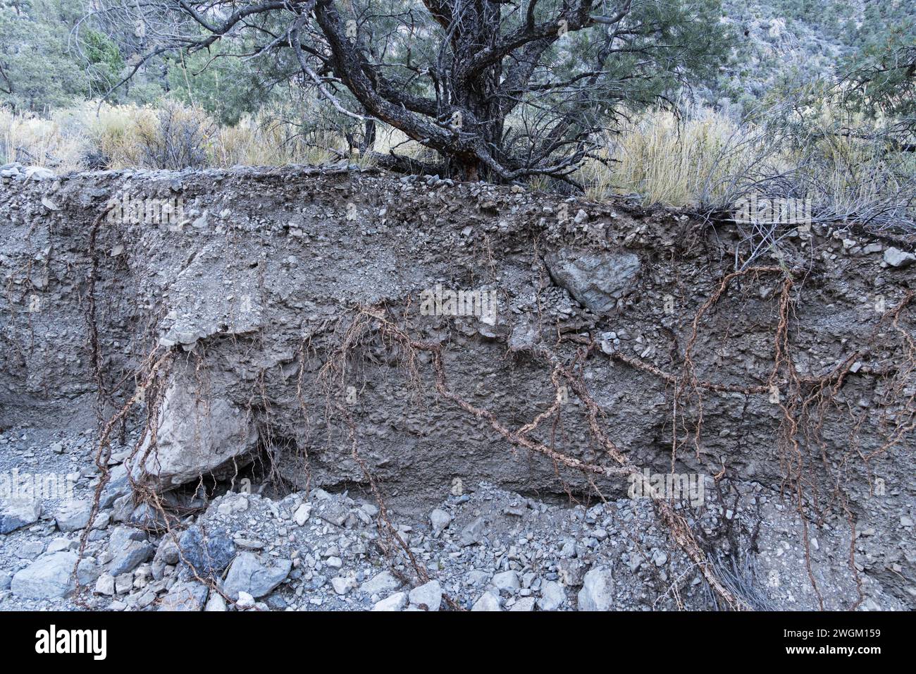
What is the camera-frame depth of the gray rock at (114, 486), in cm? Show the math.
Opposite edges: (122, 464), (105, 508)
Physical size across the view: about 30.5 cm
Apparent size = sqrt((122 - 105)^2 + (508 - 464)^2) = 47 px
Focal length: about 540 px
Depth = focal length * physical size / apparent size = 540 * 30.5 / 47 = 350.4 cm
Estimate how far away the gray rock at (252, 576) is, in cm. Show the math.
Opposite edges: (226, 575), (287, 575)
Physical size across the view: about 31.9 cm
Apparent size = 287 - 226 = 61 px
Depth = focal length * physical size / apparent size = 540 * 31.9 / 61 = 282.4 cm
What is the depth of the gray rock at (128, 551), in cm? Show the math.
Opposite edges: (120, 526), (120, 575)
Physical size across the view: about 27.2 cm
Apparent size = 575 - 526 = 49 px
Depth = focal length * physical size / apparent size = 540 * 27.2 / 49 = 299.8 cm
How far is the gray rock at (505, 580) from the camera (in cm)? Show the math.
Opposite edges: (491, 582), (520, 582)
Physical size across the view: about 16.7 cm
Apparent size = 520 - 491 = 29 px
Depth = focal length * physical size / apparent size = 540 * 16.7 / 29 = 311.0 cm
